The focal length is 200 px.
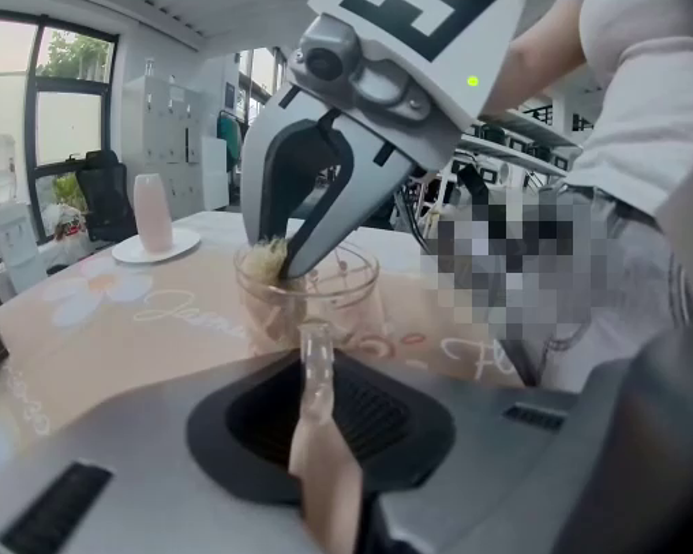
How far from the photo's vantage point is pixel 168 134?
1290 mm

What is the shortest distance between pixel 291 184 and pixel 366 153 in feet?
0.181

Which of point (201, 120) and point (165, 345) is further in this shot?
point (201, 120)

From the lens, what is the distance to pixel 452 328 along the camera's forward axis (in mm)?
219

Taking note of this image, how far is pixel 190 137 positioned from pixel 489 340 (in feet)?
9.279

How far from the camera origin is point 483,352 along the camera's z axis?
189 mm

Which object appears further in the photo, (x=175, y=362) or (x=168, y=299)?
(x=168, y=299)

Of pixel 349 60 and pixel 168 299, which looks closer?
pixel 349 60

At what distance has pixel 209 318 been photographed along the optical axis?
0.172m

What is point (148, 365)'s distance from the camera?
0.368 ft

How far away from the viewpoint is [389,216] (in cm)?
209.5

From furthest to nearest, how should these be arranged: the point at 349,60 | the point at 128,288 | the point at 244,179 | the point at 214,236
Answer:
the point at 214,236
the point at 128,288
the point at 244,179
the point at 349,60

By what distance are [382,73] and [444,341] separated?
8.65 inches

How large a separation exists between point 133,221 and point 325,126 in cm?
224.3

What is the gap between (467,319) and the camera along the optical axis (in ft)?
0.770

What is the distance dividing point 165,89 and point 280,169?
259.0 cm

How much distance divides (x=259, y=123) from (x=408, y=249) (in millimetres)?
380

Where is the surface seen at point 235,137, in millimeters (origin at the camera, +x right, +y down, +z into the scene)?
(-1620, -2076, 2346)

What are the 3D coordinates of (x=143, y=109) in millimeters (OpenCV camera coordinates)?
(-1783, -1465, 923)

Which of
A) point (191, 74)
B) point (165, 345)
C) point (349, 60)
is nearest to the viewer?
point (349, 60)

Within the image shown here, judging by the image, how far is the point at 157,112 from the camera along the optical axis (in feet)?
3.494

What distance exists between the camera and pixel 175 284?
0.201 meters

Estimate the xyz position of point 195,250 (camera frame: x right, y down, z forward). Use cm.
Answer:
(-24.7, -3.9, 28.3)
